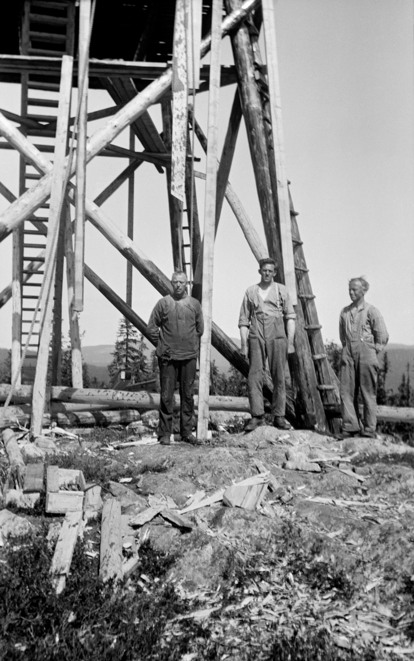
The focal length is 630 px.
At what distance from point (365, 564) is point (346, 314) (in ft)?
14.8

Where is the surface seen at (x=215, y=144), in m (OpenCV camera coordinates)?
(0.12, -2.52, 8.47)

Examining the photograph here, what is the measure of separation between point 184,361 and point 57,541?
3865mm

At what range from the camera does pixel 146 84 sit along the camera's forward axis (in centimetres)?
1243

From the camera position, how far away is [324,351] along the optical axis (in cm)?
914

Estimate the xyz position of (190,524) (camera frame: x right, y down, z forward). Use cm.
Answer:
(-12, 143, 462)

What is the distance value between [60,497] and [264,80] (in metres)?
7.16

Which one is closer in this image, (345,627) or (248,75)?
(345,627)

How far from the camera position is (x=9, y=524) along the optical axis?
4.48 m

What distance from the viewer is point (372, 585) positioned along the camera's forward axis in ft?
12.4

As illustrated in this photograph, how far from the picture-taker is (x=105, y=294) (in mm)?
11133

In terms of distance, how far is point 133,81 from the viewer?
11.9 m

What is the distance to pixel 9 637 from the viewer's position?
318 centimetres

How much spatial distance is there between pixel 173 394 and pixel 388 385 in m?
5.75

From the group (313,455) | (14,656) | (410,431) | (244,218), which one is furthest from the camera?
(244,218)

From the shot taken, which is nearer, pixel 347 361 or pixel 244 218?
pixel 347 361

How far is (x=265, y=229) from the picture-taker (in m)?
9.08

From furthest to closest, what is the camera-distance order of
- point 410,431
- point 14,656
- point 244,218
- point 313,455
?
point 244,218 → point 410,431 → point 313,455 → point 14,656

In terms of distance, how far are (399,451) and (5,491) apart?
436 cm

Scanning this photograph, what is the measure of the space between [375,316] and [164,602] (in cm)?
521

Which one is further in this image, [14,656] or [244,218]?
[244,218]

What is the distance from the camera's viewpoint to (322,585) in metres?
3.83

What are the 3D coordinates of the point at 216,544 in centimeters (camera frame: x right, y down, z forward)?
(6, 148, 432)
